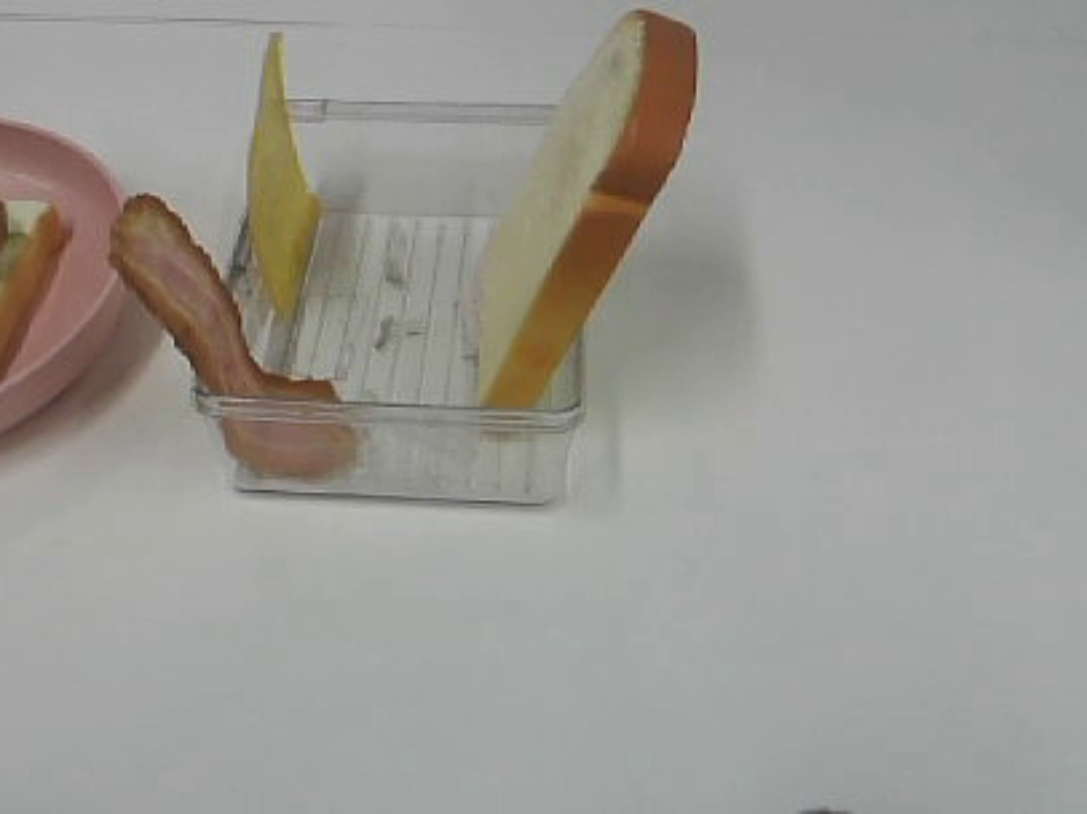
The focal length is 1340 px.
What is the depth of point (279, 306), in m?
0.537
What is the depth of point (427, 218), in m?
0.590
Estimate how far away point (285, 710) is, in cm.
42.6
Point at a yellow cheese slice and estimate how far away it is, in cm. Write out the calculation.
Position in the image: (282, 199)
Endpoints: (285, 84), (285, 317)
Apparent span = 317 - 84 = 233 px
Real span ≈ 9.2 cm
Depth = focal length · real span / apparent span = 1340 · 9.2 / 233 = 52.9 cm
